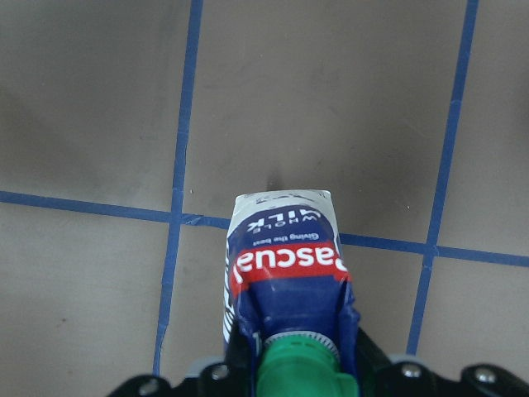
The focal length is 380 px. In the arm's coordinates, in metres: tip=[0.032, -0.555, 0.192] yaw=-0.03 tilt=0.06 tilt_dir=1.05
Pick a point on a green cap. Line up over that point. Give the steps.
Green cap: at (298, 365)
Where the gripper would land: (294, 338)
Error right in the image: about -0.002 m
Error up in the image: about 0.006 m (measured in the arm's xy plane; from this camera angle, the point appears below the landing spot)
Image right, in the arm's axes = (cos(yaw), sin(yaw)) = (cos(-0.03), sin(-0.03)) = (1.000, -0.030)
Image up, in the arm's axes = (-sin(yaw), cos(yaw)) = (0.030, 1.000)
Move = error right * image right + error up * image up = -0.002 * (1.000, -0.030) + 0.006 * (0.030, 1.000) = (-0.002, 0.006) m
New position = tip + move = (0.032, -0.555) + (-0.002, 0.006) = (0.030, -0.549) m
Distance to move = sqrt((-0.002)^2 + 0.006^2) = 0.006 m
Lined up before the move (within 0.02 m)? 0.006 < 0.02, so yes
